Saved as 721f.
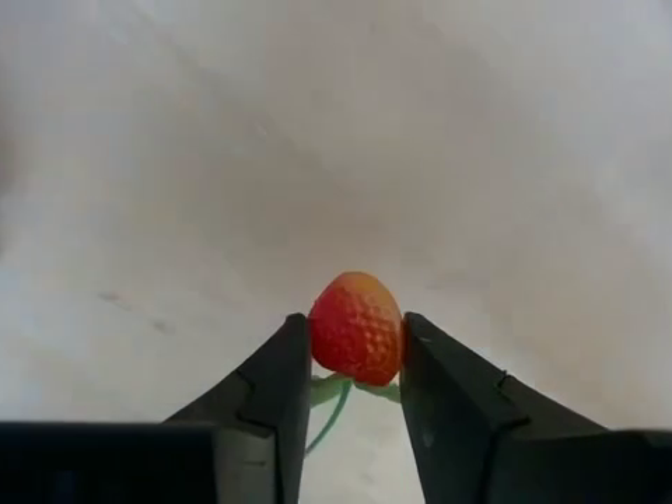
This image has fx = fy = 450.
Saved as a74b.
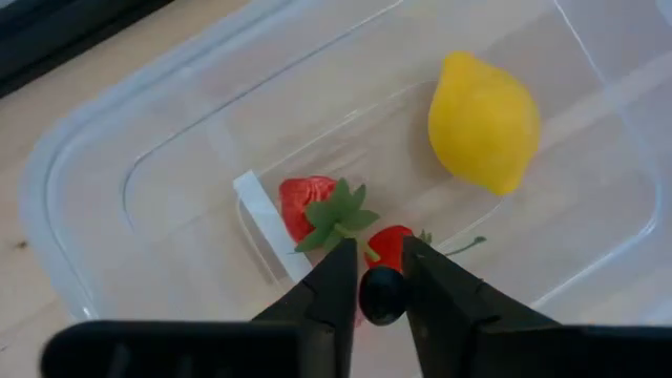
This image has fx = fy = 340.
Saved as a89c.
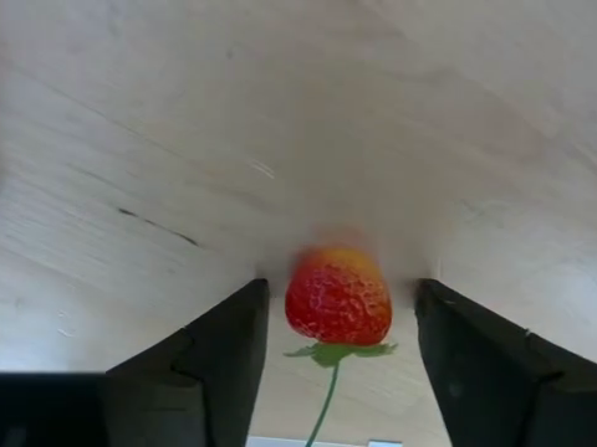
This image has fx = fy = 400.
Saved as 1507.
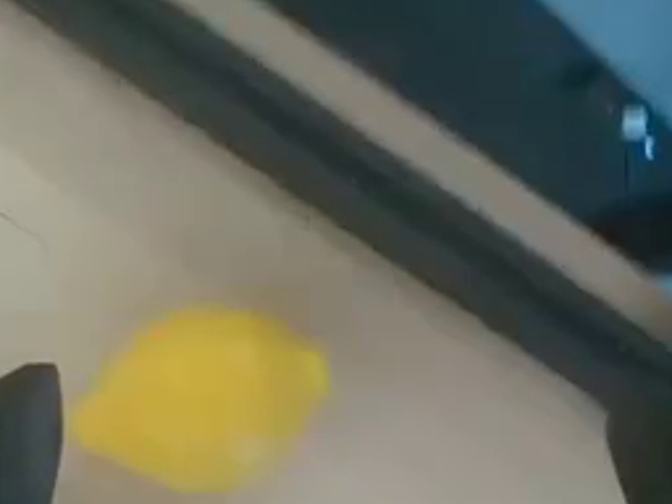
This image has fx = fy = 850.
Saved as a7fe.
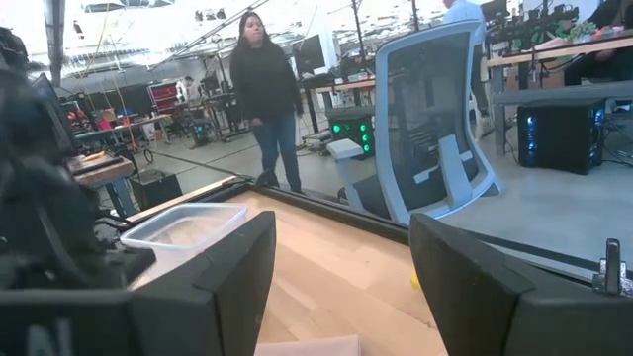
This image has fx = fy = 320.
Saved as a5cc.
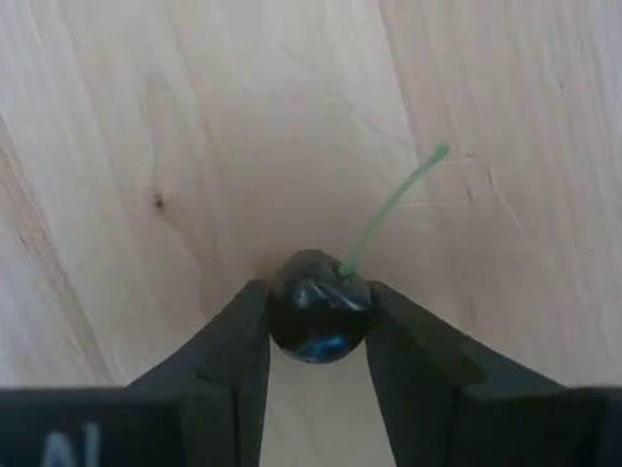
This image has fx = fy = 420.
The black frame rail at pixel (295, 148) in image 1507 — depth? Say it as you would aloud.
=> Twenty-two centimetres.
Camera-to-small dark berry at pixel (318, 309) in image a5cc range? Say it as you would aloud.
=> Eight centimetres.
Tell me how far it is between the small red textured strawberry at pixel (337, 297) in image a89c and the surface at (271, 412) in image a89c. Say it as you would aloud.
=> Six centimetres.
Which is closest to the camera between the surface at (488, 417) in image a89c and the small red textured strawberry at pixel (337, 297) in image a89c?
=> The surface at (488, 417) in image a89c.
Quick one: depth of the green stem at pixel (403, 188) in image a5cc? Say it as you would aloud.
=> Ten centimetres.
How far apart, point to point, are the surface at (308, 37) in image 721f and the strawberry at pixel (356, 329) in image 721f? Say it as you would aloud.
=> Seven centimetres.
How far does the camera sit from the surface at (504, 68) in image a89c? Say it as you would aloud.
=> Eight centimetres.
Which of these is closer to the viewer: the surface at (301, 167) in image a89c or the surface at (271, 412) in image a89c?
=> The surface at (301, 167) in image a89c.
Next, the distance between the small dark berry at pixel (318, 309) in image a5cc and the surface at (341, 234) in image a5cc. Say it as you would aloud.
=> Two centimetres.
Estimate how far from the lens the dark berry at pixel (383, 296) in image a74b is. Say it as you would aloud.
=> Nine centimetres.
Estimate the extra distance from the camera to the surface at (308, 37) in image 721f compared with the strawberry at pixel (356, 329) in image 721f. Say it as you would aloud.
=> Two centimetres.
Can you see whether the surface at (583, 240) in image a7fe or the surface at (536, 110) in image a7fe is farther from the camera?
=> The surface at (536, 110) in image a7fe.
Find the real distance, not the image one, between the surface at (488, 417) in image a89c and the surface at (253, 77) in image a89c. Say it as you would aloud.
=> Eight centimetres.
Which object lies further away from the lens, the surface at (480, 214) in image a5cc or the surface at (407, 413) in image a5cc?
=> The surface at (480, 214) in image a5cc.
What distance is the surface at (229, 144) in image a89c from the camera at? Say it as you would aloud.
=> Nine centimetres.
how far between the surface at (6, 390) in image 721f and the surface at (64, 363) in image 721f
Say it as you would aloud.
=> Two centimetres.
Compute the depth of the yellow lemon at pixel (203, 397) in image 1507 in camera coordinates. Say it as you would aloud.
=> Twenty-two centimetres.
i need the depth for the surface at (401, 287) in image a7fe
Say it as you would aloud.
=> Thirty-six centimetres.
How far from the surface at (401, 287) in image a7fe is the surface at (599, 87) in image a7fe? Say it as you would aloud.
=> Two hundred sixty-nine centimetres.
